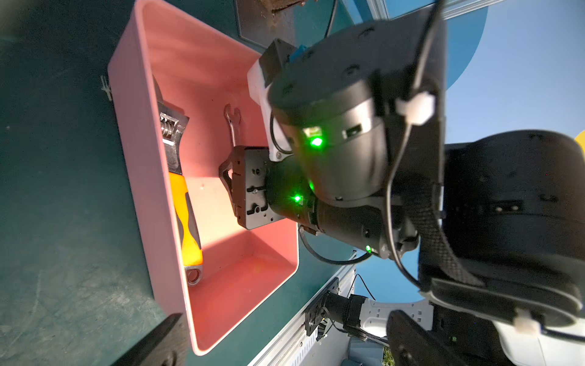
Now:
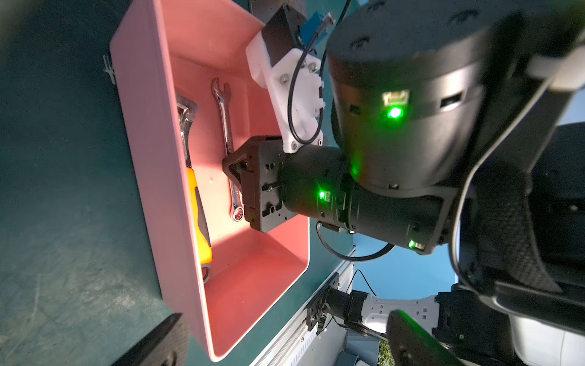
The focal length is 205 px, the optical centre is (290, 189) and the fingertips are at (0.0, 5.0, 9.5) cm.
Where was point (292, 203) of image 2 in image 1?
[275, 206]
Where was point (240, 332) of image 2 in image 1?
[226, 329]
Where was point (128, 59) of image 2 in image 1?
[121, 79]
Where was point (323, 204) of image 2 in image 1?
[298, 207]
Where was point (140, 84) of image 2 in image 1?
[132, 99]
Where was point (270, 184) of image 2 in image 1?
[256, 187]
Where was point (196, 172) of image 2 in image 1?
[187, 179]
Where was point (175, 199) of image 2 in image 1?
[160, 200]
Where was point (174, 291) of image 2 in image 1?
[163, 290]
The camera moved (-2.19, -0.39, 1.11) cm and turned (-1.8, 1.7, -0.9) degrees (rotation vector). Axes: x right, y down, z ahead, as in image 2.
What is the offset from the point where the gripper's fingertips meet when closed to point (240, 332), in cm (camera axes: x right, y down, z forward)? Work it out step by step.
Match in image 1: (226, 329)
Lens distortion: small
Without the rotation = (226, 329) rotated by (1.8, -1.7, 0.9) degrees = (219, 320)
Parallax in x = 219 - 240 = -21 px
Pixels from centre = 219 - 290 = -71 px
Depth = (focal length * move right - pixels from centre * move ahead) / parallax = (205 * (-2.19) - (-71) * 1.11) / (-21) = (-448.95 - (-78.81)) / (-21) = -370.14 / (-21) = 17.6 cm
Right of the camera: about -4.3 cm
Down from the camera: about 11.5 cm
From the fingertips = (right, down, depth) - fingertips = (-4.3, 11.5, 17.6) - (0.0, 5.0, 9.5) = (-4.3, 6.5, 8.1) cm
Between the fingers? no
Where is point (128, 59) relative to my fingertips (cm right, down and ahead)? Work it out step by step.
Match in image 1: (121, 79)
Lens distortion: small
Without the rotation = (121, 79) rotated by (1.8, -1.7, 0.9) degrees = (109, 65)
Parallax in x = 109 - 128 = -19 px
Pixels from centre = 109 - 290 = -181 px
Depth = (focal length * move right - pixels from centre * move ahead) / parallax = (205 * (-2.19) - (-181) * 1.11) / (-19) = (-448.95 - (-200.91)) / (-19) = -248.04 / (-19) = 13.1 cm
Right of the camera: about -10.4 cm
Down from the camera: about -7.8 cm
From the fingertips = (right, down, depth) - fingertips = (-10.4, -7.8, 13.1) - (0.0, 5.0, 9.5) = (-10.4, -12.8, 3.6) cm
Between the fingers? no
